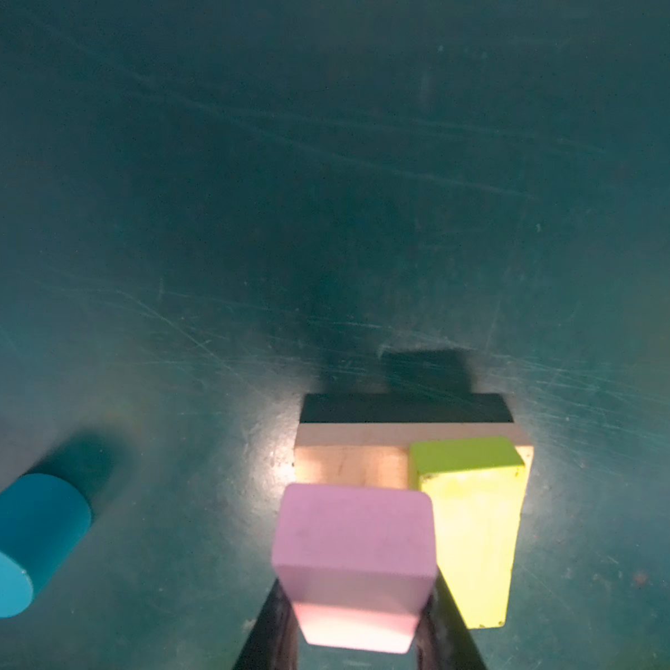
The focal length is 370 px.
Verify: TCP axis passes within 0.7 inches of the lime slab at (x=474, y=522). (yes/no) No
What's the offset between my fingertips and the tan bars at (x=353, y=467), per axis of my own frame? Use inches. It's 0.1 inches right, 0.4 inches up and 1.2 inches forward.
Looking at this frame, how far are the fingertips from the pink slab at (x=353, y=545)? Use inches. Something like 1.2 inches.
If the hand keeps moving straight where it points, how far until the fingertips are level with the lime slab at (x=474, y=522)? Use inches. 0.7 inches more.
